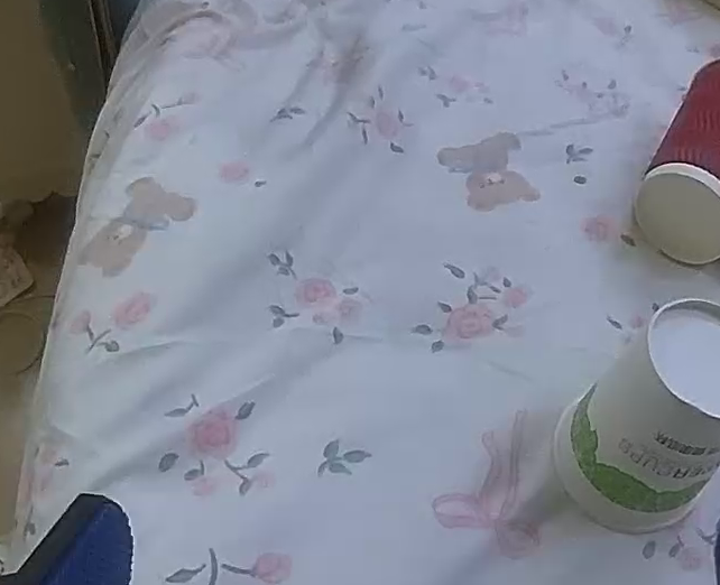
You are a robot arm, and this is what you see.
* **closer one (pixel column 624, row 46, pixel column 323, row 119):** Pixel column 323, row 119.
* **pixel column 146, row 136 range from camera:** 37.9 cm.
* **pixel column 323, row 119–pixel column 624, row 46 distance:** 26.0 cm.
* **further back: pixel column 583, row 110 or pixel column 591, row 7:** Pixel column 591, row 7.
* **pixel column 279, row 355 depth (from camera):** 30.2 cm.
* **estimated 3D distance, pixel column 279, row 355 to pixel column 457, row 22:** 31.0 cm.
